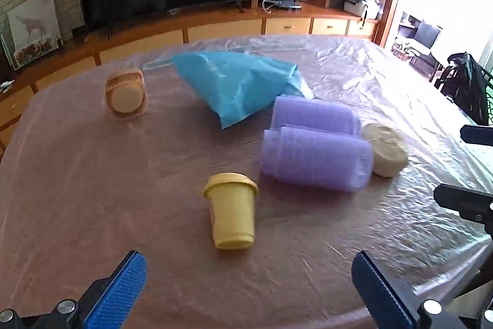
From the brown round pack seen at x=126, y=94 to the yellow cup seen at x=232, y=214: what is the 3D move in camera-relative left/right, up/down and forward/back? Answer in m. Round it.
0.11 to the right, 0.11 down, 0.07 back
At a 0.06m opening, is the yellow cup narrow enough for the gripper fingers? Write 1 for yes and 0 for no.
1
left or right: which way does the brown round pack go to reach the blue bag seen at x=238, y=84?
right
Toward the blue bag seen at x=238, y=84, does the yellow cup need to move up or down in the image?
up
